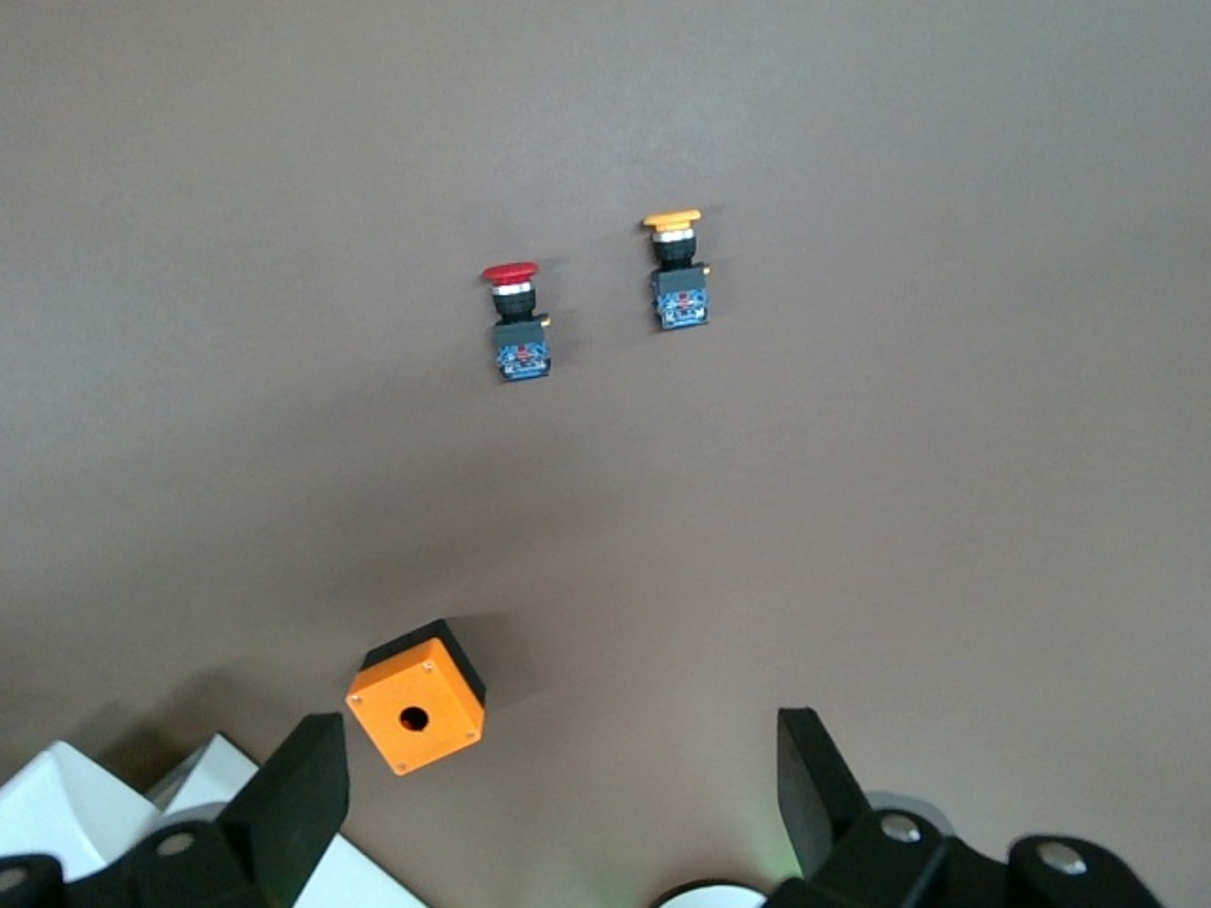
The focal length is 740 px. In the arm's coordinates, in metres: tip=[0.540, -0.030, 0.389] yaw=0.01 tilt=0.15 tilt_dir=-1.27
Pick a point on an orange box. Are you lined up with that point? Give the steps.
Orange box: at (419, 691)
Where the gripper would land: (566, 399)
Gap right in the image ≈ -0.112 m
Gap up in the image ≈ -0.201 m
Image right, in the arm's axes = (cos(yaw), sin(yaw)) = (cos(0.01), sin(0.01)) = (1.000, 0.010)
Image up, in the arm's axes = (-sin(yaw), cos(yaw)) = (-0.010, 1.000)
Move = gap right × image right + gap up × image up = -0.112 × (1.000, 0.010) + (-0.201) × (-0.010, 1.000) = (-0.110, -0.202) m
New position = tip + move = (0.540, -0.030) + (-0.110, -0.202) = (0.430, -0.232) m
Distance to move = √((-0.110)² + (-0.202)²) = 0.230 m
Lined up (within 0.02 m)? 0.230 ≥ 0.02, so no
